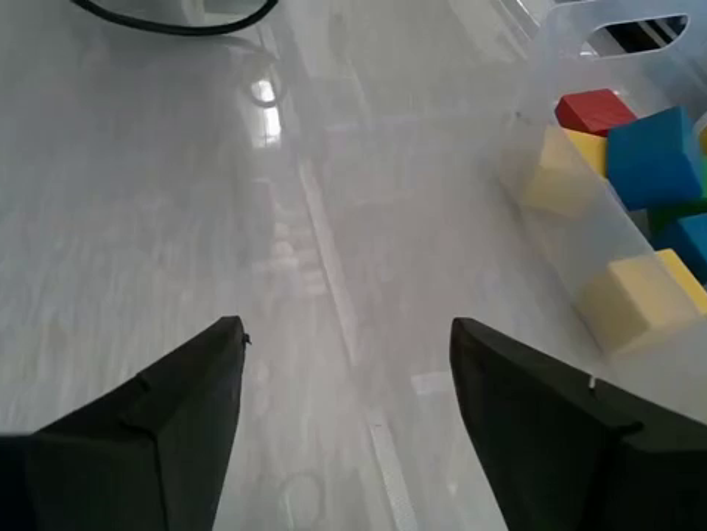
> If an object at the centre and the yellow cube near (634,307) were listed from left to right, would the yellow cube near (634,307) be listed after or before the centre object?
after
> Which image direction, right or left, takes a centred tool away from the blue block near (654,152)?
left
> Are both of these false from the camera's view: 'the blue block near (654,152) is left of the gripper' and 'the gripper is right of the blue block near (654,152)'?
yes
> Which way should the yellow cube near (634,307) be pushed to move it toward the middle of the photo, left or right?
left
